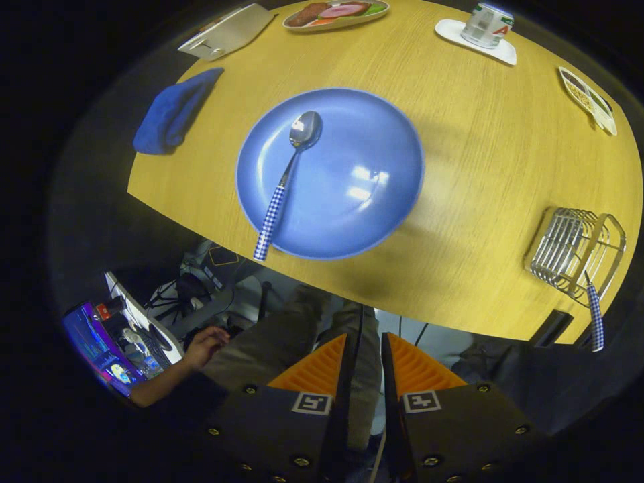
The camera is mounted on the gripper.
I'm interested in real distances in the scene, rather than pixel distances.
1. What is the distance between the point at column 480, row 144 and the point at column 539, row 222, measured point to point?
13.0 centimeters
2. Could you figure out which of the point at column 425, row 368 and the blue plate seen at column 351, row 200 is farther away?
The blue plate seen at column 351, row 200
3. At what distance from the camera does the round wooden table seen at column 485, row 154 appear?
17.3 centimeters
4. Where along the depth axis is the point at column 480, row 144, counting from the camera?
17.2 centimeters
5. Would you say the point at column 539, row 222 or the point at column 193, row 259 is farther from the camera?
The point at column 193, row 259
6. Please tell me the depth of the point at column 357, row 190 as seen from the camera.
21.7 centimeters
